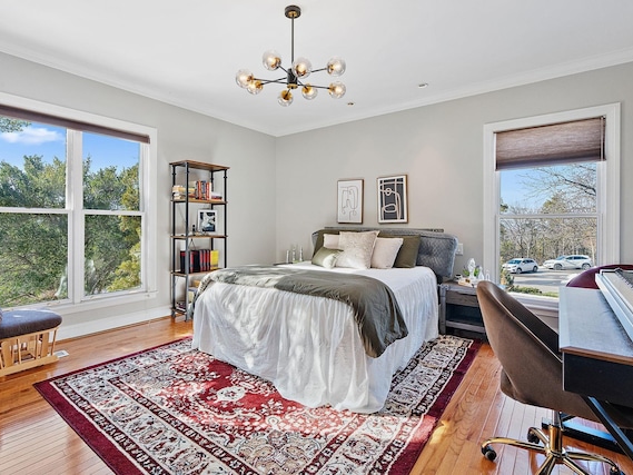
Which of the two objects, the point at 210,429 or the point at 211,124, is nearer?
the point at 210,429

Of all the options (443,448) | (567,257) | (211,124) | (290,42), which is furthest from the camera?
(211,124)

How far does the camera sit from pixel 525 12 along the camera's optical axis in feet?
8.46

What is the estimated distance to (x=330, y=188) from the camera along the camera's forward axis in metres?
5.09

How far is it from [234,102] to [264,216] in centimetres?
180

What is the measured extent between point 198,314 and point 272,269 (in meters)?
0.76

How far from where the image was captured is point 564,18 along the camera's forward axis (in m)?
2.66

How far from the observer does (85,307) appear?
3.48m

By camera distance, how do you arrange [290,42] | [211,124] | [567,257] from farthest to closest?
1. [211,124]
2. [567,257]
3. [290,42]

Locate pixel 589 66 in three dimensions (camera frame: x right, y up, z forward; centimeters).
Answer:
(254, 160, 334)

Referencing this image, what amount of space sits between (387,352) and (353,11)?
7.96 feet

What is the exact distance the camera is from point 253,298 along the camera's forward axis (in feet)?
8.69

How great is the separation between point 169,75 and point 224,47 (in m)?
0.90

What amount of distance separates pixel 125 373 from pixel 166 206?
84.1 inches

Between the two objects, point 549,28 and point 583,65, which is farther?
point 583,65

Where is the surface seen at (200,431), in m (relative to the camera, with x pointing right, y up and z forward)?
(-0.65, -1.08, 1.90)

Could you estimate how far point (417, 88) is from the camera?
156 inches

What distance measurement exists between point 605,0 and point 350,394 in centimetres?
315

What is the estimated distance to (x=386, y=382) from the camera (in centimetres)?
228

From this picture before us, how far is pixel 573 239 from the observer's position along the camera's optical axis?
353cm

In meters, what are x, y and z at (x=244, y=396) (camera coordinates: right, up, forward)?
(-0.49, -1.07, 2.30)

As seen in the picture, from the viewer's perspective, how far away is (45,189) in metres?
3.26
